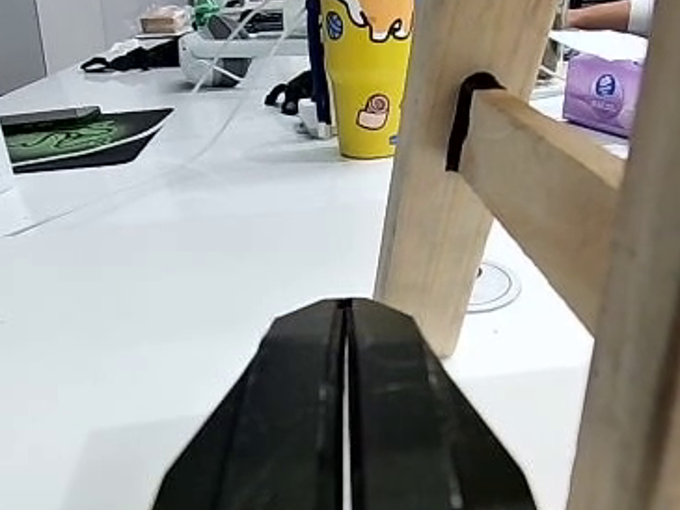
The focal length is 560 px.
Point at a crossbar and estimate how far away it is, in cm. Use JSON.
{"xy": [550, 188], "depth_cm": 10.3}
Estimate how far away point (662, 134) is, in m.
0.058
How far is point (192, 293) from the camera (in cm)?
31.3
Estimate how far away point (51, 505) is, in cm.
18.7
